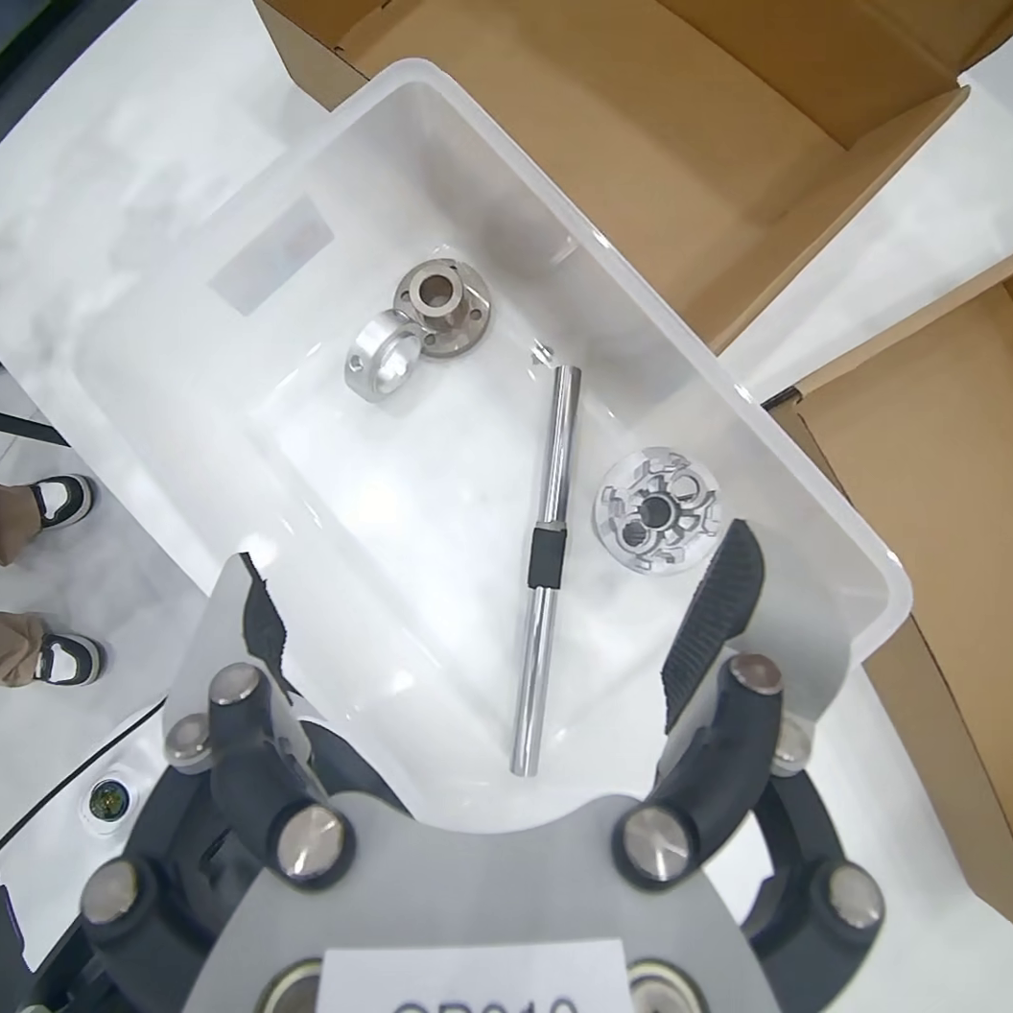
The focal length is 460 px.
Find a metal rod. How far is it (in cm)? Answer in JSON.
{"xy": [545, 567], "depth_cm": 24.2}
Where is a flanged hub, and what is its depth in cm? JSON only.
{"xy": [442, 302], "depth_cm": 24.8}
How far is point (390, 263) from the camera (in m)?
0.26
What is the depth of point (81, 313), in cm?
27.2
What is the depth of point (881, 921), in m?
0.05
